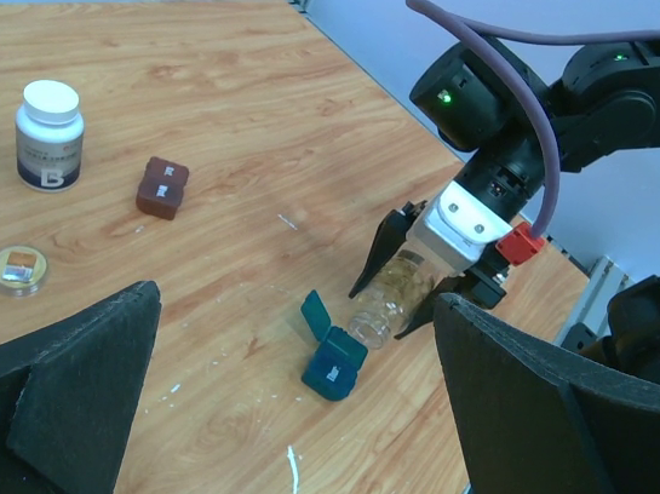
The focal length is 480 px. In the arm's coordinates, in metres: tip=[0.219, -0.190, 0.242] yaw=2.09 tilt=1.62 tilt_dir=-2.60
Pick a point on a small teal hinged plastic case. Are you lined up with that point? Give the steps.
Small teal hinged plastic case: at (331, 373)
Where the gripper would land if it went straight down: (164, 489)
Gap right in the picture ≈ 0.112 m
Gap up in the picture ≈ 0.096 m
Picture right, in the arm's axes = (cos(yaw), sin(yaw)) = (cos(2.09), sin(2.09)) = (-0.496, 0.868)
Picture up, in the arm's axes = (-sin(yaw), cos(yaw)) = (-0.868, -0.496)
Move = gap right × picture right + gap up × picture up = 0.112 × (-0.496, 0.868) + 0.096 × (-0.868, -0.496) = (-0.139, 0.050) m
Goal = tip + move = (0.219, -0.190) + (-0.139, 0.050) = (0.080, -0.140) m
Distance to move = √((-0.139)² + 0.050²) = 0.148 m
Lined up (within 0.02 m)? 0.148 ≥ 0.02, so no
